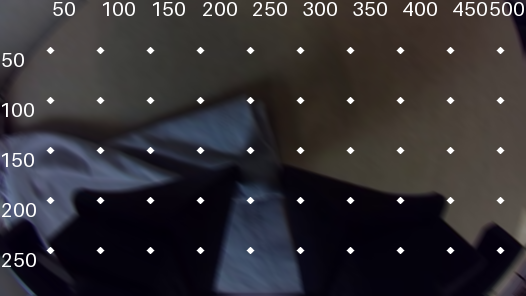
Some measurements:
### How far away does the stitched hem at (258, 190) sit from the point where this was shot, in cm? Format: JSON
{"estimate_cm": 11.0}

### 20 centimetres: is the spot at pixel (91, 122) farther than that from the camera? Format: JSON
{"estimate": false}

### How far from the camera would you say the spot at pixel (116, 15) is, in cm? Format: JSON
{"estimate_cm": 11.6}

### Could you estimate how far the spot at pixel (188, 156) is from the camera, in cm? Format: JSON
{"estimate_cm": 11.2}

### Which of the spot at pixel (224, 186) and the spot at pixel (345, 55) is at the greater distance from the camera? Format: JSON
{"estimate": "spot at pixel (345, 55)"}

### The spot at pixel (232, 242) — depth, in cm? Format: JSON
{"estimate_cm": 12.9}

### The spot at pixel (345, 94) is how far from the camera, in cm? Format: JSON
{"estimate_cm": 11.4}

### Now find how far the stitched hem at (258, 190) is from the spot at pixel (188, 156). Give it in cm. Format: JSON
{"estimate_cm": 4.1}

